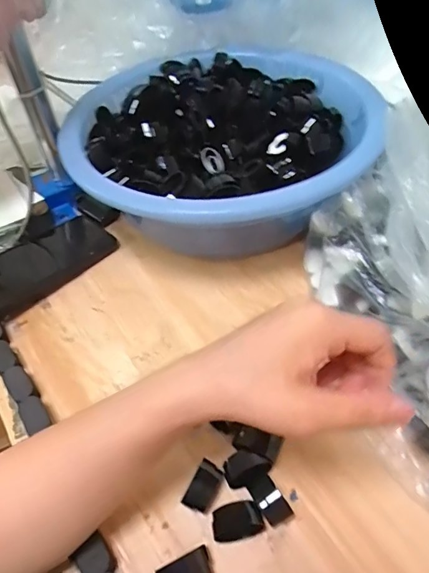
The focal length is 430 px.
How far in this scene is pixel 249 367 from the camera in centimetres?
22.8

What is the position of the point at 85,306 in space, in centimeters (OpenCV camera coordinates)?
(-13.3, 2.1, 44.8)

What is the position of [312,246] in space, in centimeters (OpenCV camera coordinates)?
(9.8, -4.0, 43.6)

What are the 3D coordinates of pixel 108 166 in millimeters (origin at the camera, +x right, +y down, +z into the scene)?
(-109, -123, 444)

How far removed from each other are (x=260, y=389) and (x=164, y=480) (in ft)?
0.489

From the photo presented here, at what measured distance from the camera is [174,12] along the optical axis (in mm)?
631

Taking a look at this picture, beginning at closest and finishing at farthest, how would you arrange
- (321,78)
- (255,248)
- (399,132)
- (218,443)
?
(218,443) < (399,132) < (255,248) < (321,78)

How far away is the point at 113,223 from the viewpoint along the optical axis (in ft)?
1.793

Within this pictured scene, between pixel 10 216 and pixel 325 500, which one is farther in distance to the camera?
pixel 10 216

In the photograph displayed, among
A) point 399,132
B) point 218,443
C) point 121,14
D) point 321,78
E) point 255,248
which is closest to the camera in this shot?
point 218,443

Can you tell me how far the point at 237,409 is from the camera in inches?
8.93

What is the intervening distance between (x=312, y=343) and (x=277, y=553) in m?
0.161

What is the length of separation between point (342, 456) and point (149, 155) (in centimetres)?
38.2

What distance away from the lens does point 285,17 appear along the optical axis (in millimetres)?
613

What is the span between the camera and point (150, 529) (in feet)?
0.991

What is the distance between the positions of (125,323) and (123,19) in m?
0.657

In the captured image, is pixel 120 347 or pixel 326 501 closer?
pixel 326 501

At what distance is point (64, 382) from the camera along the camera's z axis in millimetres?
395

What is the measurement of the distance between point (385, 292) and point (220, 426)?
0.182 metres

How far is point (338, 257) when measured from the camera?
0.415 meters

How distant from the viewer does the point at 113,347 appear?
16.29 inches

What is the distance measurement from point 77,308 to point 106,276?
0.054m

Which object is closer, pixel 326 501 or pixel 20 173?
pixel 326 501
